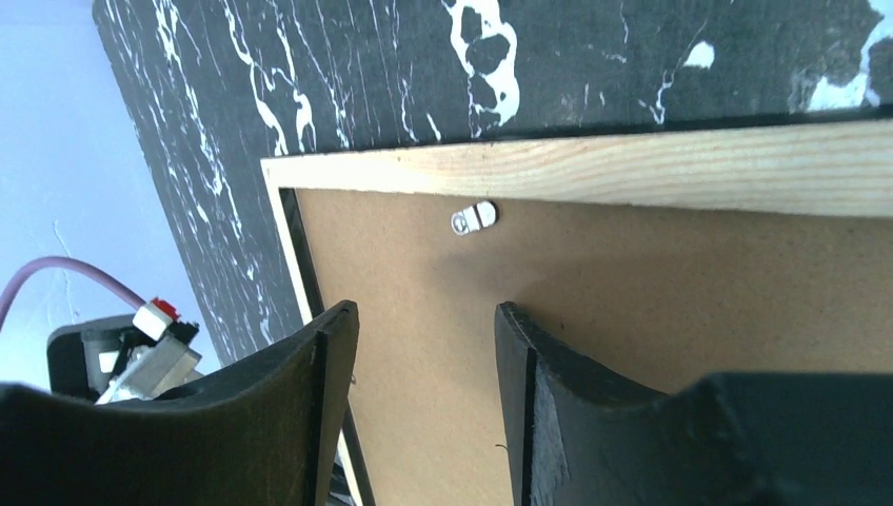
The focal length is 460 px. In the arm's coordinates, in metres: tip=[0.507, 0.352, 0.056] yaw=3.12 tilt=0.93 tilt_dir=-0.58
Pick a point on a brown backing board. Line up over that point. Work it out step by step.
Brown backing board: pixel (687, 294)
Spot straight below the gripper: (481, 285)
Gap right in the picture ≈ 0.068 m
Gap up in the picture ≈ 0.023 m
Picture right, in the arm's axes = (cos(yaw), sin(yaw)) = (cos(3.12), sin(3.12)) = (-1.000, 0.022)
Picture up, in the arm's axes = (-sin(yaw), cos(yaw)) = (-0.022, -1.000)
Move = gap right × picture right + gap up × picture up = 0.068 × (-1.000, 0.022) + 0.023 × (-0.022, -1.000) = (-0.069, -0.022) m
Target = tip + move = (0.507, 0.352) + (-0.069, -0.022) = (0.438, 0.330) m
Length of the move = √((-0.069)² + (-0.022)²) = 0.072 m
Lined up before moving (within 0.02 m)? 0.072 ≥ 0.02, so no
